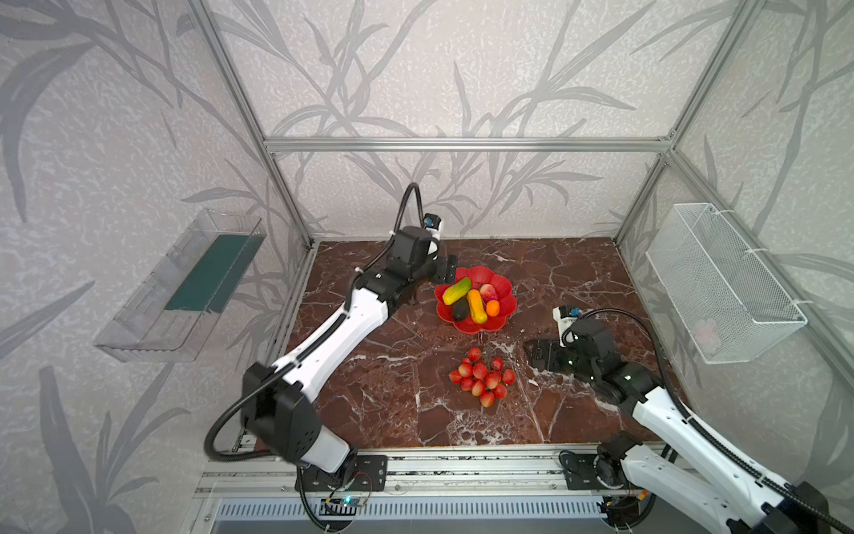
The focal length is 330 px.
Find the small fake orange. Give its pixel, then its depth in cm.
(492, 308), 99.8 cm
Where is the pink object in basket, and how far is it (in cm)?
(706, 337), 74.6 cm
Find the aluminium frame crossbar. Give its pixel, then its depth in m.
(610, 143), 0.987 m
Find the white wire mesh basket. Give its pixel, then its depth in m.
(727, 319), 0.782 m
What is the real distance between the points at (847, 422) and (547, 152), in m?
0.865
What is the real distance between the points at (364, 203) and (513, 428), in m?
0.852
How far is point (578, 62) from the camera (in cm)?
82.5
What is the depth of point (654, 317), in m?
1.083
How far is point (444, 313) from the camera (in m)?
1.008
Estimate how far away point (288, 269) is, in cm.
115.7
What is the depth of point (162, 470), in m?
0.655
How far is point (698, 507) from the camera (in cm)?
50.8
